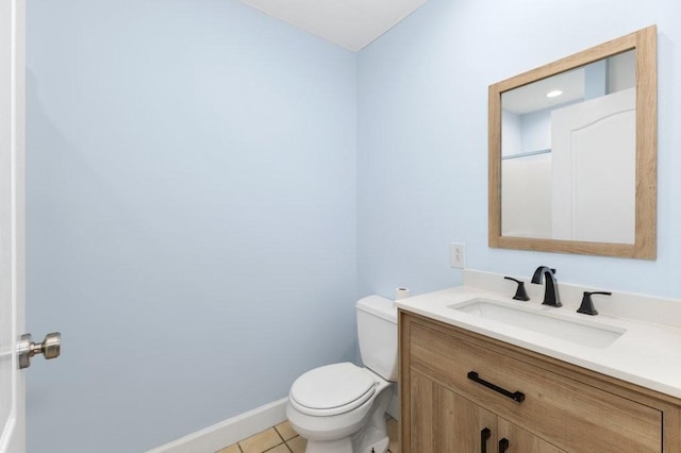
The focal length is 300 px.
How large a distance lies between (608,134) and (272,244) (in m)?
1.59

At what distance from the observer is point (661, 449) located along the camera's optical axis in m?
0.63

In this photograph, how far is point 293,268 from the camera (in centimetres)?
188

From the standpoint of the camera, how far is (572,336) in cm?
106

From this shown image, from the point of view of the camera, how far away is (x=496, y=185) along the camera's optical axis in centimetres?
137

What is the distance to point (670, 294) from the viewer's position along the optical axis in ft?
3.11

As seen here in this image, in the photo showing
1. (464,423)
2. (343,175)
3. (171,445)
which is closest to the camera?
(464,423)

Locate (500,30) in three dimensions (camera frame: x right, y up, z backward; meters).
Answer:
(0.71, 0.87, -1.35)

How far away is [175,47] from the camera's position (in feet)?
4.86

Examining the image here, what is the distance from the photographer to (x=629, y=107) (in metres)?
1.03

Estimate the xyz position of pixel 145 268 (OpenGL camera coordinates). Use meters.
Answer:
(-0.92, -0.20, -1.43)

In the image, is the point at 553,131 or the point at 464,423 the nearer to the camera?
the point at 464,423

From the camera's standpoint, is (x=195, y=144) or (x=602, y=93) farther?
(x=195, y=144)

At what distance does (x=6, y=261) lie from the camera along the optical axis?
20.2 inches

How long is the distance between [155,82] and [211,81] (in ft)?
0.85

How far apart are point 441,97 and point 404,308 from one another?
1.11 m

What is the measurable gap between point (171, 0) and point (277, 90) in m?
0.62

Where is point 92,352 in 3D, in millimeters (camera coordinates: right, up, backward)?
(-1067, -541, -1309)

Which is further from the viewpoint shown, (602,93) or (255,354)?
(255,354)

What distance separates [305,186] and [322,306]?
31.1 inches

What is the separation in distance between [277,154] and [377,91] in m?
0.77

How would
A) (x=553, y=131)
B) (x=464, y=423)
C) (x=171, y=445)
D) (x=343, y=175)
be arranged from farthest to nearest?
1. (x=343, y=175)
2. (x=171, y=445)
3. (x=553, y=131)
4. (x=464, y=423)

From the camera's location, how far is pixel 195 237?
1.55 metres
